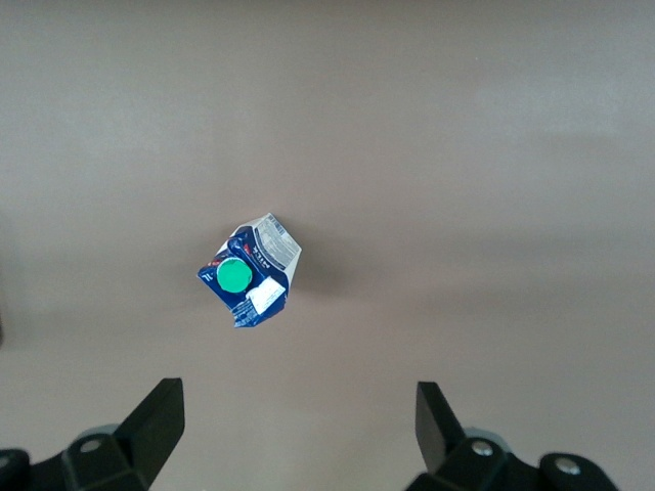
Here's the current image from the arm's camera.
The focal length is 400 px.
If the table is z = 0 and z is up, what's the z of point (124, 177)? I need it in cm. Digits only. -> 0.0
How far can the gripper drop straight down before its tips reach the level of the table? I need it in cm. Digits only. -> 41.1
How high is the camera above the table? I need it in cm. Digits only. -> 56.0
